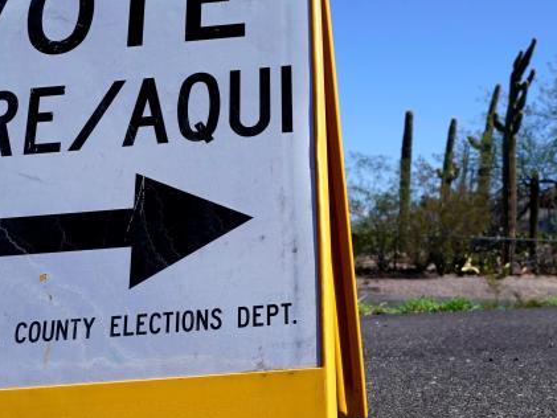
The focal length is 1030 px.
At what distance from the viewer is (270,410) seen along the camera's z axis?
263 centimetres

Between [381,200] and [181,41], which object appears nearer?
[181,41]

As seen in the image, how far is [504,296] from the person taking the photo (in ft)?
49.0

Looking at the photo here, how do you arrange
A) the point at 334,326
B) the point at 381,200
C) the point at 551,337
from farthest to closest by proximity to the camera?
the point at 381,200 > the point at 551,337 > the point at 334,326

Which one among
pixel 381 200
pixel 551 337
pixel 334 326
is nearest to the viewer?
pixel 334 326

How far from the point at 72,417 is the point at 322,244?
0.78 meters

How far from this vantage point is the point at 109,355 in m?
2.73

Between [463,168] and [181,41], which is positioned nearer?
[181,41]

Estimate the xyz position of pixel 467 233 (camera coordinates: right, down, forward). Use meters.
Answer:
(3.50, 0.44, 19.24)

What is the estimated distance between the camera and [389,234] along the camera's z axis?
63.8 ft

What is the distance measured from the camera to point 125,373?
271 cm

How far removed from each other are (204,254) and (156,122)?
0.41 meters

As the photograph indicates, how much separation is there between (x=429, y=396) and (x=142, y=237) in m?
2.08

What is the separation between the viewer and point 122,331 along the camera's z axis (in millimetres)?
2751

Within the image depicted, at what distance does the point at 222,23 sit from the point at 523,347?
3740 millimetres

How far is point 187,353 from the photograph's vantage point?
107 inches

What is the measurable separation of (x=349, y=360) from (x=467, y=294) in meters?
12.9

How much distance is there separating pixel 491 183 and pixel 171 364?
63.9 ft

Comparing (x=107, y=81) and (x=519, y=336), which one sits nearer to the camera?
(x=107, y=81)

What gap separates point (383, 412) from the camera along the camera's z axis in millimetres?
4178

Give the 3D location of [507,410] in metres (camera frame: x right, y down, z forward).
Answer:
(0.87, 0.77, 4.03)

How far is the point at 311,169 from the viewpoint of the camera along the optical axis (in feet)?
9.13

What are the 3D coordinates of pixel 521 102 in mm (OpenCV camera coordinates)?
(4717, -2068, 19973)
